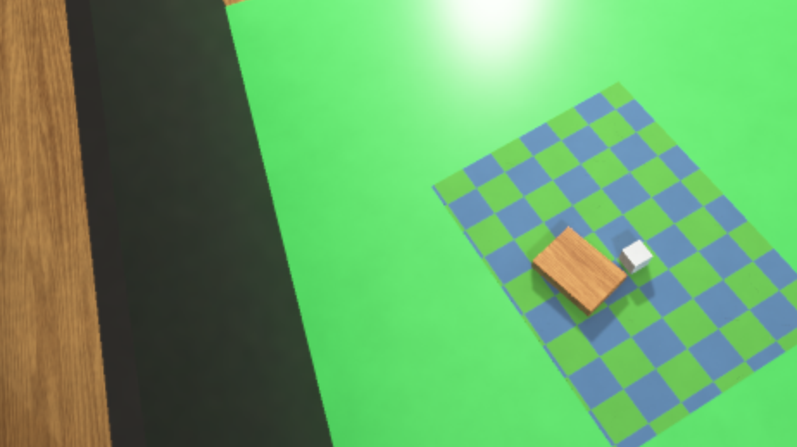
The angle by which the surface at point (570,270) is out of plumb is 90°.
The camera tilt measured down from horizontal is 62°.
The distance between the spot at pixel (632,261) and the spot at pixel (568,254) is 0.09 m.
